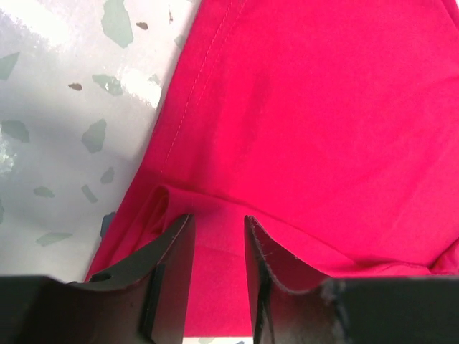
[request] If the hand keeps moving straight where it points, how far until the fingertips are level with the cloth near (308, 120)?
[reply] 7.7 centimetres
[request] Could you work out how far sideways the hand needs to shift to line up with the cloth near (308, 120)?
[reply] 6.1 centimetres to the right
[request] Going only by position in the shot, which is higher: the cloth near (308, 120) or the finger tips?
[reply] the cloth near (308, 120)
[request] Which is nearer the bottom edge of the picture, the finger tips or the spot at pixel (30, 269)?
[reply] the spot at pixel (30, 269)
